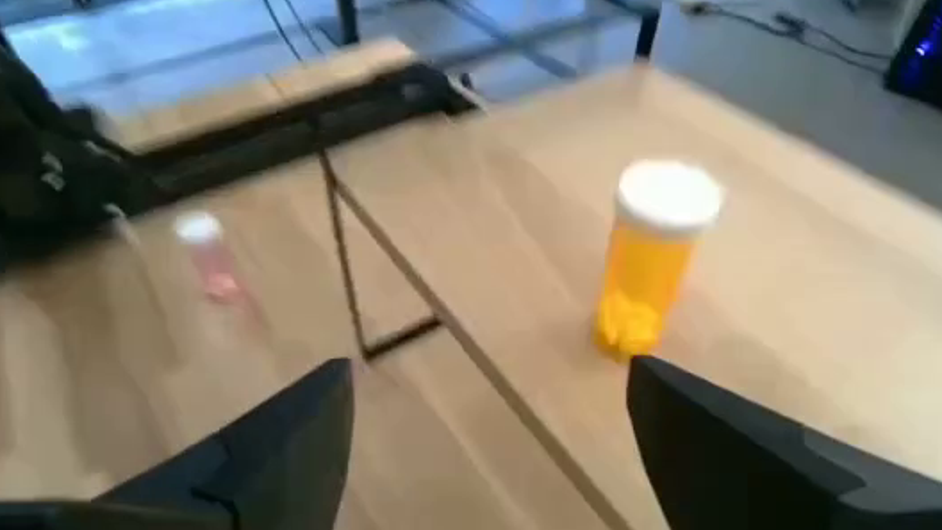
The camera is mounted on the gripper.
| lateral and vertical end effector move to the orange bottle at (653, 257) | 1.8in to the right and 0.2in up |
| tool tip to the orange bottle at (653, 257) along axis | 2.2in |
